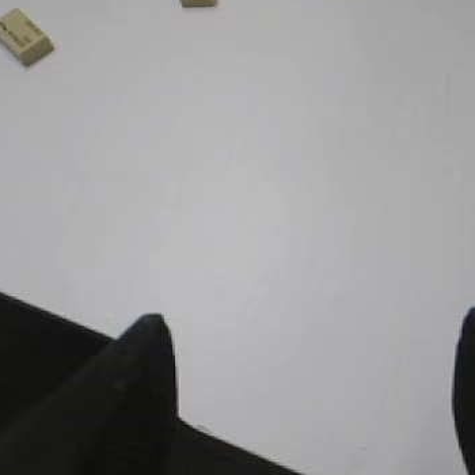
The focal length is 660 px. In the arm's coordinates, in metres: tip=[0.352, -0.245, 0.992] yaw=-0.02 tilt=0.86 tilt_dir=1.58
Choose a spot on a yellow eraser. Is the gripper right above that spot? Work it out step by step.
Yellow eraser: at (14, 29)
Spot straight below the gripper: (330, 465)
Error right in the image ≈ -0.183 m
Error up in the image ≈ 0.248 m
Image right, in the arm's axes = (cos(yaw), sin(yaw)) = (cos(-0.02), sin(-0.02)) = (1.000, -0.020)
Image up, in the arm's axes = (-sin(yaw), cos(yaw)) = (0.020, 1.000)
Move = error right * image right + error up * image up = -0.183 * (1.000, -0.020) + 0.248 * (0.020, 1.000) = (-0.178, 0.252) m
New position = tip + move = (0.352, -0.245) + (-0.178, 0.252) = (0.174, 0.007) m
Distance to move = sqrt((-0.178)^2 + 0.252^2) = 0.309 m
Lined up (within 0.02 m)? 0.309 >= 0.02, so no
